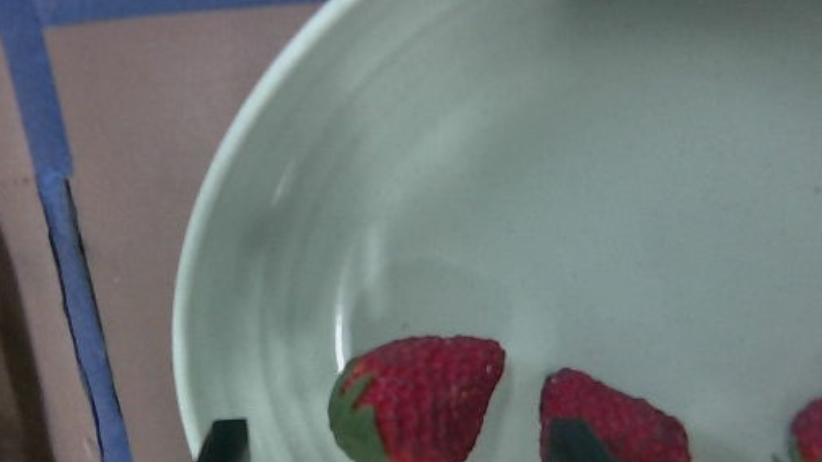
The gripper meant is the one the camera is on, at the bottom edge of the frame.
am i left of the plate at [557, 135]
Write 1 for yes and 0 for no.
1
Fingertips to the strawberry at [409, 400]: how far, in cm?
1.2
